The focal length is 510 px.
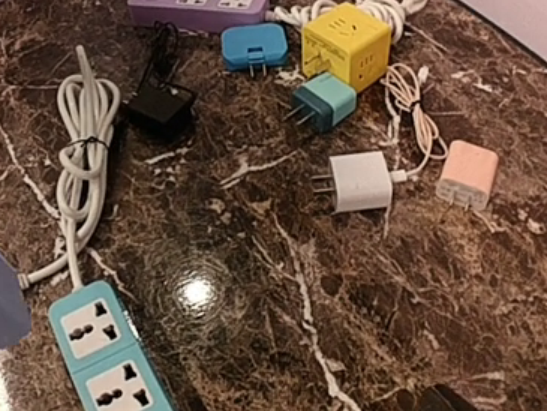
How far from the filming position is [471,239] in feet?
1.233

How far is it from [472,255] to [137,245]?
0.255 metres

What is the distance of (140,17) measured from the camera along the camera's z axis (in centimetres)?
53.8

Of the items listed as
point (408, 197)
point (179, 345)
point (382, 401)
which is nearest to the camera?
point (382, 401)

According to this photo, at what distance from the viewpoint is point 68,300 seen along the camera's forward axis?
32.4 centimetres

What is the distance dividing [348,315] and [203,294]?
103mm

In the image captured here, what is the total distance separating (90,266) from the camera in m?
0.375

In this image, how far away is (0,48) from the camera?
1.808 ft

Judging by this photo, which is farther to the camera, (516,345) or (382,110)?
(382,110)

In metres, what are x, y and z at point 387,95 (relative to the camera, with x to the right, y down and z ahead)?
(0.108, -0.100, 0.466)

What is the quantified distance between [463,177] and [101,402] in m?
0.298

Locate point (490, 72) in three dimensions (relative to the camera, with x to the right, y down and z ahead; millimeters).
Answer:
(223, -128, 480)

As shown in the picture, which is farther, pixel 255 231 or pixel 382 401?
pixel 255 231

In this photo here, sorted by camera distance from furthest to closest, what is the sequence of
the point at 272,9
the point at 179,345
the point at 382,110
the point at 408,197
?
the point at 272,9, the point at 382,110, the point at 408,197, the point at 179,345

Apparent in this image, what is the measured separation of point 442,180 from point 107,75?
13.65 inches

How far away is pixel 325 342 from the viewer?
1.103ft

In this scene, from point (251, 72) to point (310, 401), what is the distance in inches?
12.37

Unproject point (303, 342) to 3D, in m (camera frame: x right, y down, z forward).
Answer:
(0.021, 0.091, 0.337)

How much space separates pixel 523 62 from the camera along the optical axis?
48.7cm

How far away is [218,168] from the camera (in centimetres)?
42.5

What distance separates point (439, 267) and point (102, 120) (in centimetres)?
30.5

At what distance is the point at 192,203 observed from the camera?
40.6 centimetres
